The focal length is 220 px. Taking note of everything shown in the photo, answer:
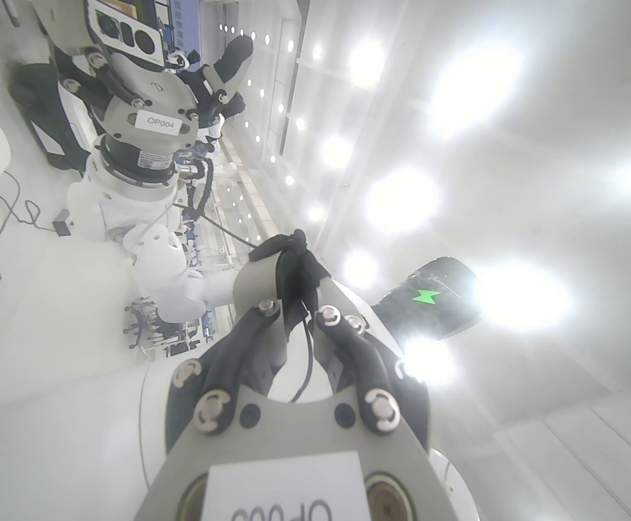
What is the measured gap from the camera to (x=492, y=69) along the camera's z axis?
1832 mm

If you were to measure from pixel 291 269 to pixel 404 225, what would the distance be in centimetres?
335.3

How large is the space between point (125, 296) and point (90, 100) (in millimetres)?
3392

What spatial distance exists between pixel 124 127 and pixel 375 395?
0.26m

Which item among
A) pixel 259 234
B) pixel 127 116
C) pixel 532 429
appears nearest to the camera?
pixel 127 116

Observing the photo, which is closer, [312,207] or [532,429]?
[532,429]

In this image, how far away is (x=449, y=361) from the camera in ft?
9.85

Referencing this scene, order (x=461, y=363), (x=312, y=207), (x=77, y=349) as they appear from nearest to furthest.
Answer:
(x=77, y=349), (x=461, y=363), (x=312, y=207)

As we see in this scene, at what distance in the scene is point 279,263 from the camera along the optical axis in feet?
0.40

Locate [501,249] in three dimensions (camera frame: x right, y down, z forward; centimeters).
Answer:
(198.3, -8.9, 220.5)

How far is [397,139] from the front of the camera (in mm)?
2904

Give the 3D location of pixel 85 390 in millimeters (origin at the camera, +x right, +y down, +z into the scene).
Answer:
(-283, 171, 285)

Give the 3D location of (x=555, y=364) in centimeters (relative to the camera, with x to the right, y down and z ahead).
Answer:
(243.1, 101.8, 211.9)

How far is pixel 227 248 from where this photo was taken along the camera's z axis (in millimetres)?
5491

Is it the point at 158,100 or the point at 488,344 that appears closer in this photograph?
the point at 158,100

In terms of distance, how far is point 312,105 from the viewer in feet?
15.04

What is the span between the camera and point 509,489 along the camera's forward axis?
8.098 feet

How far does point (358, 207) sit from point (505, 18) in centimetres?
245.1

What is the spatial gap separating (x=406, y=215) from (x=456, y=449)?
333.6cm

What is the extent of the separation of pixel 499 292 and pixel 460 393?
5.916ft

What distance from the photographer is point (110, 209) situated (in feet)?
0.83

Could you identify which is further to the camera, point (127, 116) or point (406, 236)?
point (406, 236)

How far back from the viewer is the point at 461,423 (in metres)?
3.05
